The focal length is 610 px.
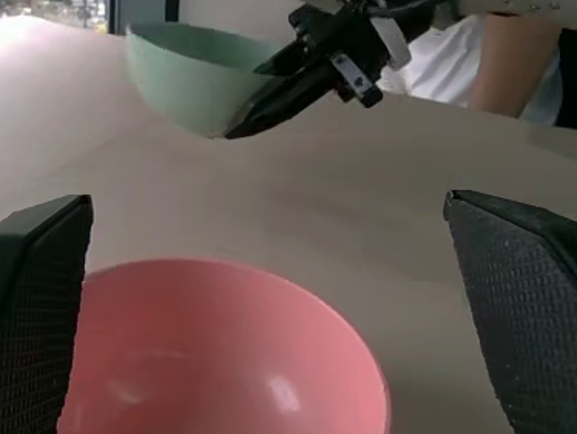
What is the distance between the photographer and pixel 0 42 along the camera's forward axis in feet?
2.381

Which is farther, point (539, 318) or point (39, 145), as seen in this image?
point (39, 145)

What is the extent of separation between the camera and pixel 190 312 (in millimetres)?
274

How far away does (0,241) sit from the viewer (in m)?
0.074

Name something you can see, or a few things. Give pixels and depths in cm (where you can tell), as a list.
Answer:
- green bowl (192, 73)
- pink bowl (215, 388): 26.9 cm

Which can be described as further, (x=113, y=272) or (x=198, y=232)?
(x=198, y=232)

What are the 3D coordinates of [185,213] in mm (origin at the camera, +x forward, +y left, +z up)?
(408, 69, 2)

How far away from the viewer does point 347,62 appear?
1.100 feet

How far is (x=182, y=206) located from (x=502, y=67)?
1.917ft

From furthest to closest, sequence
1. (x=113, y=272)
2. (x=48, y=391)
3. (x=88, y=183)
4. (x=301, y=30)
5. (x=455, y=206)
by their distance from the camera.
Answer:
(x=88, y=183)
(x=301, y=30)
(x=113, y=272)
(x=455, y=206)
(x=48, y=391)

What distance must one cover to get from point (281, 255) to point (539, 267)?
0.298 m

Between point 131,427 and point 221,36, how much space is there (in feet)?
0.946

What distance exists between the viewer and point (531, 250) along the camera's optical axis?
0.082m

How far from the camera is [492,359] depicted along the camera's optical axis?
3.68 inches

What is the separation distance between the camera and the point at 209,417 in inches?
10.23

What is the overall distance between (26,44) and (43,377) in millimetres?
762

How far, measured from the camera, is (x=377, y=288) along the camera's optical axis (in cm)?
36.0

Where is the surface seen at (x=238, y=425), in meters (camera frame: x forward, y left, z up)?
(0.259, 0.021, -0.085)
